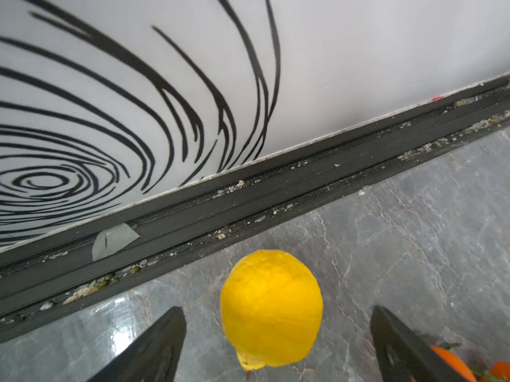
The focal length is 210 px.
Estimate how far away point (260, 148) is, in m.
0.195
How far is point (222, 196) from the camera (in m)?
0.200
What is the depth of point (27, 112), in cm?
9.1
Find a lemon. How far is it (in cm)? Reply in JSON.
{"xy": [271, 304], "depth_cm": 10.1}
